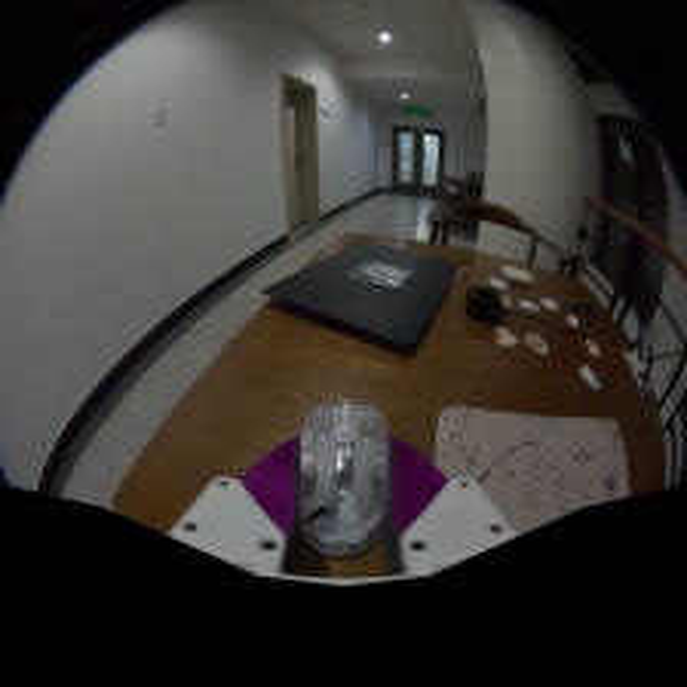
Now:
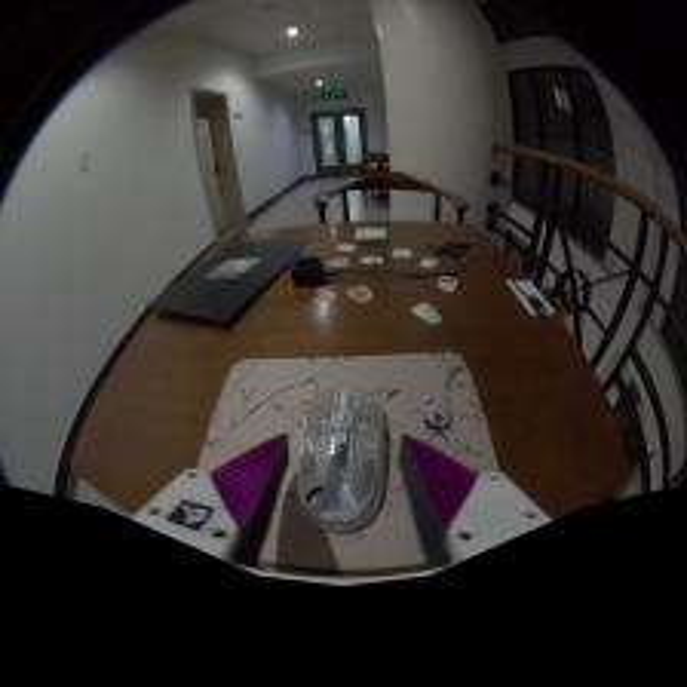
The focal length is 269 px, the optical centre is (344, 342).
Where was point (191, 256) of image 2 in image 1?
[261, 244]
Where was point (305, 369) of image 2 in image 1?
[522, 428]
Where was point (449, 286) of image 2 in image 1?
[595, 350]
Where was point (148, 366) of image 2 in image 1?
[284, 384]
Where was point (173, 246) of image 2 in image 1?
[244, 231]
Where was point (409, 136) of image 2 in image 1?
[508, 171]
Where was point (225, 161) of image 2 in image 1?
[307, 156]
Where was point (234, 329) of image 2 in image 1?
[419, 359]
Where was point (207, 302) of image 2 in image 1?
[368, 311]
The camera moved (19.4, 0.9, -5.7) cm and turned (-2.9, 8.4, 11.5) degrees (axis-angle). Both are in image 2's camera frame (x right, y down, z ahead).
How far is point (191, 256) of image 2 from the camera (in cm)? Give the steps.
Match in image 1: (261, 244)
Lens distortion: too large to triangulate
Estimated depth ≈ 232.1 cm
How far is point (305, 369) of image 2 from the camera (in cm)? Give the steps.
Match in image 1: (522, 428)
Lens distortion: too large to triangulate
Estimated depth ≈ 29.0 cm
